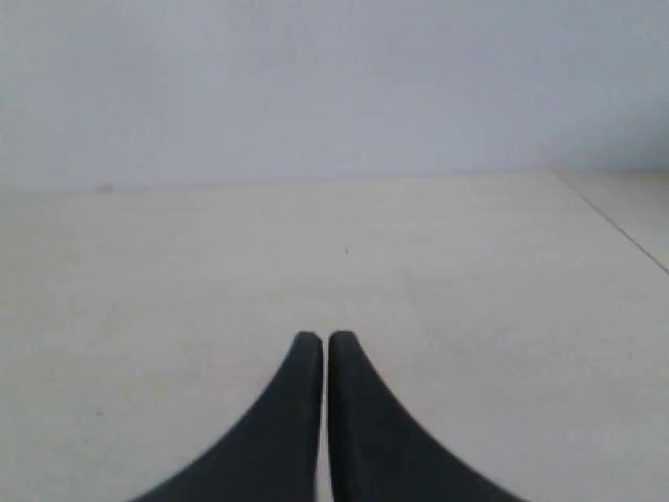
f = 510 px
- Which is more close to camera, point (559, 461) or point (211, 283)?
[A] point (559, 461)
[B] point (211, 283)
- A
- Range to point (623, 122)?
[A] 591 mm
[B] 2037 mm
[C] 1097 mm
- A
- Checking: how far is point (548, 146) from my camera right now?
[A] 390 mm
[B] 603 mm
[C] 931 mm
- B
